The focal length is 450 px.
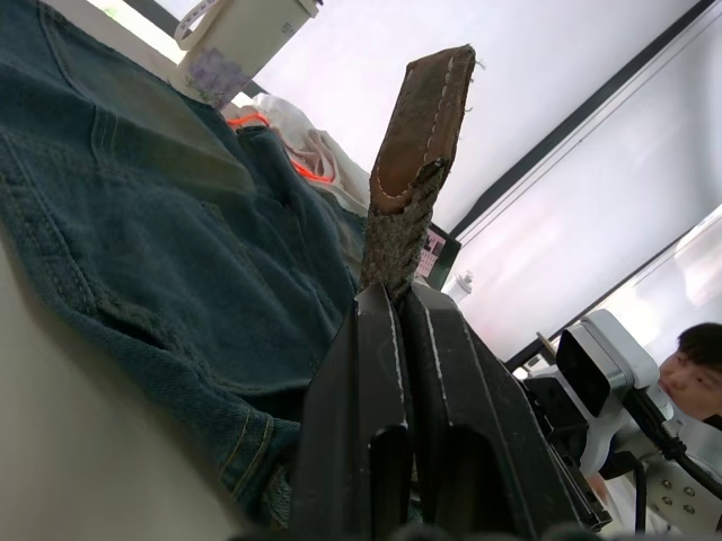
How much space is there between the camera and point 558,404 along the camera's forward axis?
0.254 metres

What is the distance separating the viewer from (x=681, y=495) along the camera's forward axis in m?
0.266

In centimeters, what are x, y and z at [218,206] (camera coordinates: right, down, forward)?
(-10.0, -4.3, 31.8)

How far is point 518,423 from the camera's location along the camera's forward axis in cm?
6.1

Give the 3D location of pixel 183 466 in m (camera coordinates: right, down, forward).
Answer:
(-0.062, 0.071, 0.157)

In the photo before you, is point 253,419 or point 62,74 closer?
point 253,419

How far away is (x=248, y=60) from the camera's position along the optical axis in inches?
19.03

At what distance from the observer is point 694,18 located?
126.8 cm

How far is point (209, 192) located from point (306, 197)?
12.1 centimetres

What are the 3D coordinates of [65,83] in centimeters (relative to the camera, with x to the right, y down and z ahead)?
(-19.3, -12.2, 29.2)

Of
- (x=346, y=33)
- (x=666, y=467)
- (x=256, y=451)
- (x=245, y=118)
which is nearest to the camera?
(x=256, y=451)

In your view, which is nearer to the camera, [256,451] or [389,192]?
[389,192]

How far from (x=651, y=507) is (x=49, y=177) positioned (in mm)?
396

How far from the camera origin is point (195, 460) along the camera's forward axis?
16.4cm

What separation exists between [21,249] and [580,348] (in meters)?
0.267

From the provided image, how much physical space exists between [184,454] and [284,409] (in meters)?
0.055

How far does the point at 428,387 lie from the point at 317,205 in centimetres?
37.0

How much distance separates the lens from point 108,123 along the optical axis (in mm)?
285

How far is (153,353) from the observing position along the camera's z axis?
0.169 meters

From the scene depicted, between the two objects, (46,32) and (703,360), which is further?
(703,360)

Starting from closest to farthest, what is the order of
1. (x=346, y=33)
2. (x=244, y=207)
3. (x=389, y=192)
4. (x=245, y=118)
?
(x=389, y=192) < (x=244, y=207) < (x=245, y=118) < (x=346, y=33)

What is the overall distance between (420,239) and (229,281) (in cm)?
18.2

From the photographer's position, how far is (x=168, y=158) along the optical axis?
312 mm
